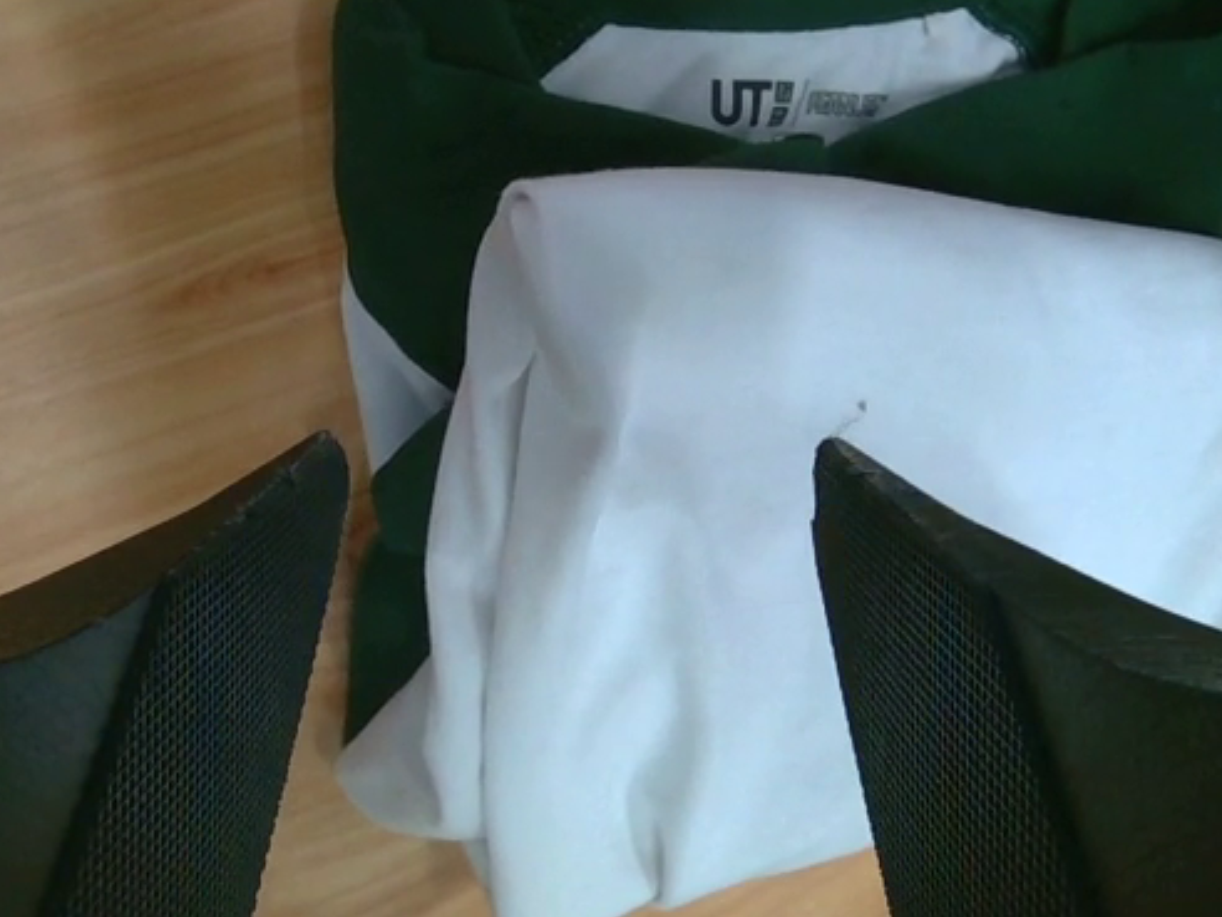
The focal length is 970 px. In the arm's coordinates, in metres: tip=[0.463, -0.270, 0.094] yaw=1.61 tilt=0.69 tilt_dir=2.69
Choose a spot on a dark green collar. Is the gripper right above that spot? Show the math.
Dark green collar: pixel (495, 50)
Where the gripper would land: (511, 398)
Gap right in the image ≈ 0.004 m
Gap up in the image ≈ 0.062 m
Image right, in the arm's axes = (cos(yaw), sin(yaw)) = (cos(1.61), sin(1.61)) = (-0.039, 0.999)
Image up, in the arm's axes = (-sin(yaw), cos(yaw)) = (-0.999, -0.039)
Move = gap right * image right + gap up * image up = 0.004 * (-0.039, 0.999) + 0.062 * (-0.999, -0.039) = (-0.062, 0.002) m
Goal = tip + move = (0.463, -0.270) + (-0.062, 0.002) = (0.401, -0.268) m
Distance to move = sqrt((-0.062)^2 + 0.002^2) = 0.062 m
Lined up (within 0.02 m)? 0.062 >= 0.02, so no
